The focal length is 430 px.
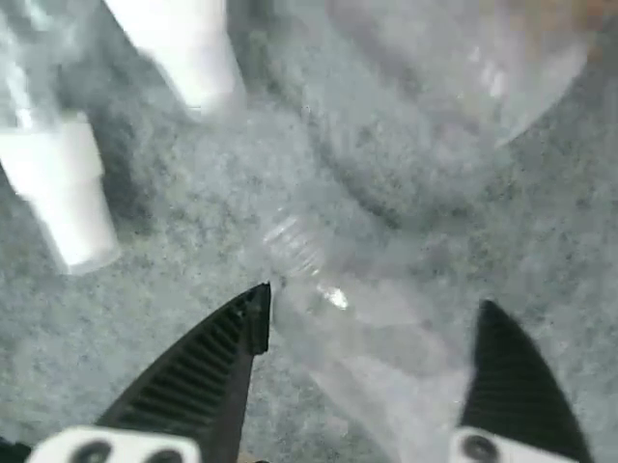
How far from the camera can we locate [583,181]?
0.128 meters

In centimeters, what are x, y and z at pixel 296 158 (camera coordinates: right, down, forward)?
(-0.6, -2.1, 12.6)

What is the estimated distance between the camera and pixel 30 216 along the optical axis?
0.132 m

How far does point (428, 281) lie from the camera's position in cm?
13.9

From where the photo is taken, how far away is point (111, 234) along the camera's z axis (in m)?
0.120

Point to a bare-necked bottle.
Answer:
[356,299]

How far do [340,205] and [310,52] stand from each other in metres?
0.043

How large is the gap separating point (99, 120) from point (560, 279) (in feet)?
0.481

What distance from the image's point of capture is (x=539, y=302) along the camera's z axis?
5.58 inches

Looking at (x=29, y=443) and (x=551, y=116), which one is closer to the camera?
(x=551, y=116)

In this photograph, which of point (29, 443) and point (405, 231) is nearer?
point (405, 231)

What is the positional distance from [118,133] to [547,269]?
0.135 meters

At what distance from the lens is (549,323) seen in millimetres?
145

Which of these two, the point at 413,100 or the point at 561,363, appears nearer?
the point at 413,100

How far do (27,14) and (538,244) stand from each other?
0.157 m

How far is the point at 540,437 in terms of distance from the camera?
7.8cm

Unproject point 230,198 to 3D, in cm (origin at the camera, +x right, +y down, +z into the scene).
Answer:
(-2.6, -1.0, 13.0)

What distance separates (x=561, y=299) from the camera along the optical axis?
0.464 ft
